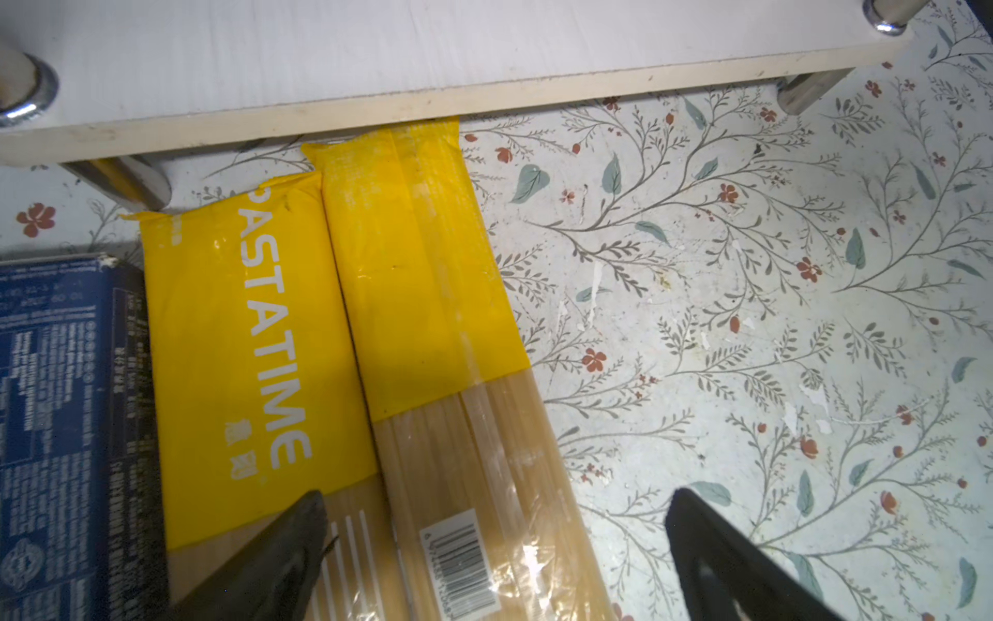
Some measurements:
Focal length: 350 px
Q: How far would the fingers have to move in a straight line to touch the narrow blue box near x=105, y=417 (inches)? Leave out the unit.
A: 6.2
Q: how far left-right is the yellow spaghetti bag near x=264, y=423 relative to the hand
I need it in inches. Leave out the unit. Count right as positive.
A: -3.8
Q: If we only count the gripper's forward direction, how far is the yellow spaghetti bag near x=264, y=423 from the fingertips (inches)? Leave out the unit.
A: 1.8
